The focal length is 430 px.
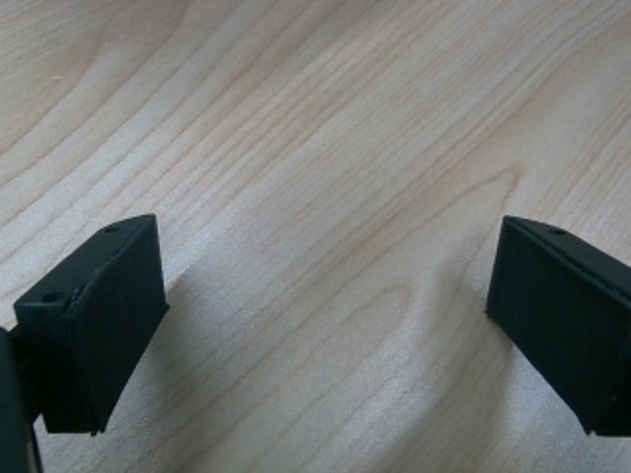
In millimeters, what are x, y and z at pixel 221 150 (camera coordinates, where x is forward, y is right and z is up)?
(122, -27, 25)

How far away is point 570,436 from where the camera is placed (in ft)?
0.31

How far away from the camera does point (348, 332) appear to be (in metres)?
0.10

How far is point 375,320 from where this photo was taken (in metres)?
0.10

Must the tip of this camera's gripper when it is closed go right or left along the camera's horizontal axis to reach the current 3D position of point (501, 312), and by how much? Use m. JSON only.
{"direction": "right", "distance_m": 0.037}

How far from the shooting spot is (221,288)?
10.4 centimetres

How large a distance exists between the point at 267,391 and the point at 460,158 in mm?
82

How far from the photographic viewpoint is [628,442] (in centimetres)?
9.1

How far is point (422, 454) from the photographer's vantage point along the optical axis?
90mm

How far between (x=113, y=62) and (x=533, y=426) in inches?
6.08

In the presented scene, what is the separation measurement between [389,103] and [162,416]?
106 millimetres

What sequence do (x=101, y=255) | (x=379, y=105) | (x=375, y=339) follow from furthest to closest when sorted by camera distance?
(x=379, y=105) → (x=375, y=339) → (x=101, y=255)

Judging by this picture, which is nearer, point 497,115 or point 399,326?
point 399,326

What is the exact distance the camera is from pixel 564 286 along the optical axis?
7.5 cm

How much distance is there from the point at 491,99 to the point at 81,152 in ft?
0.41

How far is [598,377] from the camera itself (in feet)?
0.23

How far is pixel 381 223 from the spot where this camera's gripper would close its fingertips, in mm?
15

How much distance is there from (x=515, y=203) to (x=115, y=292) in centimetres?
10.2

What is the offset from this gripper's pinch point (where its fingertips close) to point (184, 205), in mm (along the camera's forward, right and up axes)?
(1, -39, 10)

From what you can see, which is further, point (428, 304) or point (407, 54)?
point (407, 54)

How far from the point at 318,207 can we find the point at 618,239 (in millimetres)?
79

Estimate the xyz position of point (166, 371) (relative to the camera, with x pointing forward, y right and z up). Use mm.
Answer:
(95, -34, -31)

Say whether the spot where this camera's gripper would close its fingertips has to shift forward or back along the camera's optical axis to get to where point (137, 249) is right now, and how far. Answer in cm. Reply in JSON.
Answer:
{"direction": "back", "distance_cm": 3.5}

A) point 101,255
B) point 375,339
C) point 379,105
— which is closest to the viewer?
point 101,255

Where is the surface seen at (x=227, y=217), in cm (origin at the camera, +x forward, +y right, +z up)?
(11.2, -2.3, 0.5)

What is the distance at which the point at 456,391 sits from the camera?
96mm

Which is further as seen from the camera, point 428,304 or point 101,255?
point 428,304
